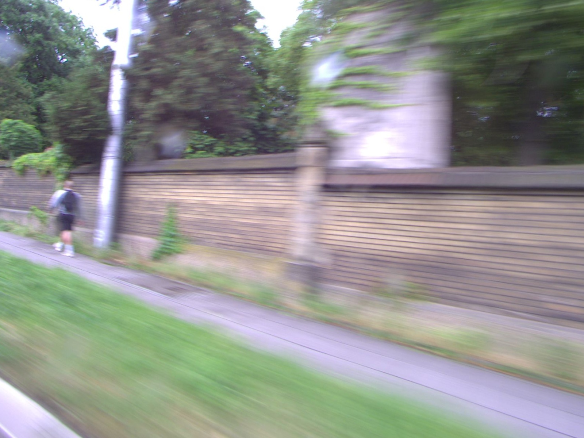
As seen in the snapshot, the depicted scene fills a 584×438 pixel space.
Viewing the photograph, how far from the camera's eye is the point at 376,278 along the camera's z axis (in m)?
5.59

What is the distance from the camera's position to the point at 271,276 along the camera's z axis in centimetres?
653

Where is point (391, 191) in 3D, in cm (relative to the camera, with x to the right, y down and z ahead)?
(150, -39, 551)

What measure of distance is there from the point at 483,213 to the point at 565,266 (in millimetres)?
1055

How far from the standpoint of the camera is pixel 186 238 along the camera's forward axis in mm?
7851

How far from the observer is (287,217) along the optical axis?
654 cm

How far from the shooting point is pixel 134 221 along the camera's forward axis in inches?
354

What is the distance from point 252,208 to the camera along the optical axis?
22.9ft

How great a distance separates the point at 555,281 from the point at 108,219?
9.04 metres

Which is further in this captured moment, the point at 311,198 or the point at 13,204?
the point at 13,204

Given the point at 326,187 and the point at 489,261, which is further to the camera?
the point at 326,187

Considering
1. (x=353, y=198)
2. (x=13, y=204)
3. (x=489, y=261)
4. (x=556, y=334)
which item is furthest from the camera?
(x=13, y=204)

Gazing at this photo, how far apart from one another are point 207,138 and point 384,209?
16267 millimetres

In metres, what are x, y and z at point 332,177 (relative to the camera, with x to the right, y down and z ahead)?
(0.68, -0.67, 6.11)

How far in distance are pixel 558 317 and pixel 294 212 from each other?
397 centimetres

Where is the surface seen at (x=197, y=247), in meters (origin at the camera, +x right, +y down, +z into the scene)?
(-2.04, 0.59, 7.69)

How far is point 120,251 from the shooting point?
8880mm

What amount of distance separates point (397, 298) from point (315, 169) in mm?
2384

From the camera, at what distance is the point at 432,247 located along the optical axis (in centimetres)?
521

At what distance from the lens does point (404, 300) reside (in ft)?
17.3

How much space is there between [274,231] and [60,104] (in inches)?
245

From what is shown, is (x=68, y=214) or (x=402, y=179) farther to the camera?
(x=68, y=214)

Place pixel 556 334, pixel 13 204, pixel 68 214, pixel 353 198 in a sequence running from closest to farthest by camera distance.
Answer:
1. pixel 556 334
2. pixel 353 198
3. pixel 68 214
4. pixel 13 204
